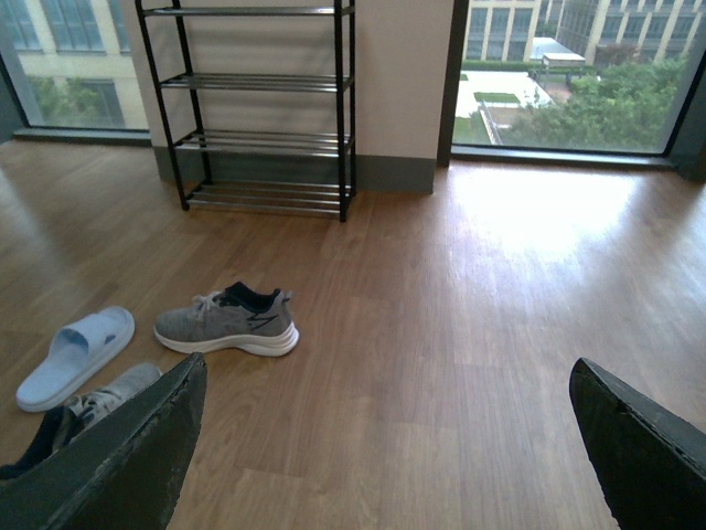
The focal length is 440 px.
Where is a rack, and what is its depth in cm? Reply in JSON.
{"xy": [314, 198], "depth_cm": 137.2}
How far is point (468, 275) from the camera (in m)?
1.04
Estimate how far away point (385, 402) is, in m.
0.73
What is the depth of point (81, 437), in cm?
6.9
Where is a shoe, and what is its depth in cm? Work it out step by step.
Position in the image: (248, 320)
Edges: (160, 315), (292, 320)
Size in pixels = √((292 − 160)² + (320 − 315)²) = 132 px
True size ≈ 25.5 cm
Depth = focal length × true size ÷ size in pixels = 440 × 25.5 ÷ 132 = 85.0 cm
